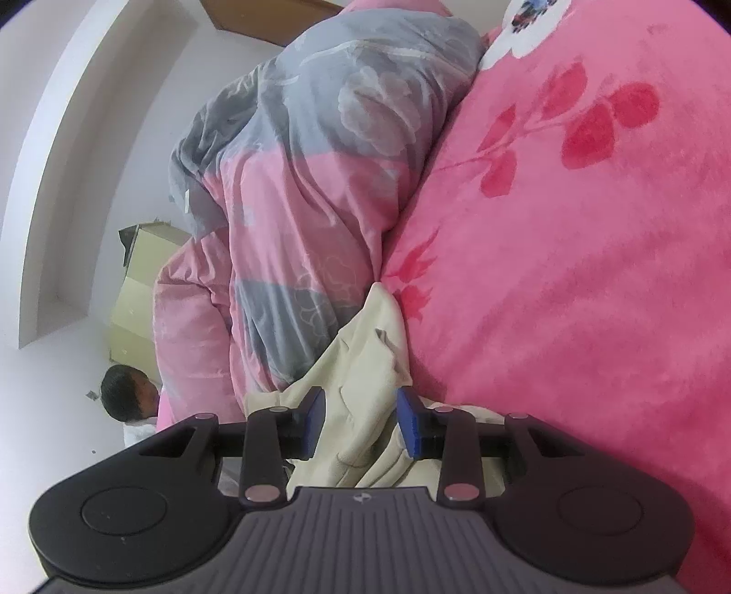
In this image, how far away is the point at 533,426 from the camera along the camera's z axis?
8.0 cm

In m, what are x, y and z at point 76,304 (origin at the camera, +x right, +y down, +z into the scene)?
(-2.593, -0.089, 2.285)

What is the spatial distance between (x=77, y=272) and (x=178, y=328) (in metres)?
2.78

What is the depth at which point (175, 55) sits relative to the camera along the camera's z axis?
1.82m

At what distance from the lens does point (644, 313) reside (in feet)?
0.26

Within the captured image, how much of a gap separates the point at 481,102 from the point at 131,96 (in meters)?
2.95

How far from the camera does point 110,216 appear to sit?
2.15 metres

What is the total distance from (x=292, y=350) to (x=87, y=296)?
119.09 inches

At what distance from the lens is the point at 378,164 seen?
36.1cm

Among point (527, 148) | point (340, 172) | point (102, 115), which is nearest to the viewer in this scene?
point (527, 148)

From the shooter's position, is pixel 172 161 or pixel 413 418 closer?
pixel 413 418

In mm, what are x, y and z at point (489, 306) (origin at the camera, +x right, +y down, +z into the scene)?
(68, -4, 173)

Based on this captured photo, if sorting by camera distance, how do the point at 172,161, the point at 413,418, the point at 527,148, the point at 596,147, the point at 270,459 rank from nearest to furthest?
the point at 270,459, the point at 413,418, the point at 596,147, the point at 527,148, the point at 172,161

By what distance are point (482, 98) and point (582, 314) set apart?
0.969 feet

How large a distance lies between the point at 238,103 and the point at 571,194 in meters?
0.60

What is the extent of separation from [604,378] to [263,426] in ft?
0.35

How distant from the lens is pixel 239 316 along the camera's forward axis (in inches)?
18.39

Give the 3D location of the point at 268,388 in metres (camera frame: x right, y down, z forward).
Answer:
(-0.122, 0.097, 0.425)

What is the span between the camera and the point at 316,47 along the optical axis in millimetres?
369

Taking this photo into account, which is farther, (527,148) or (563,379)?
(527,148)

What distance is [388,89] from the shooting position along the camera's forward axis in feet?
1.08

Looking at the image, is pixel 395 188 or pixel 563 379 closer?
pixel 563 379

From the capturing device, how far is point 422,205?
347 mm
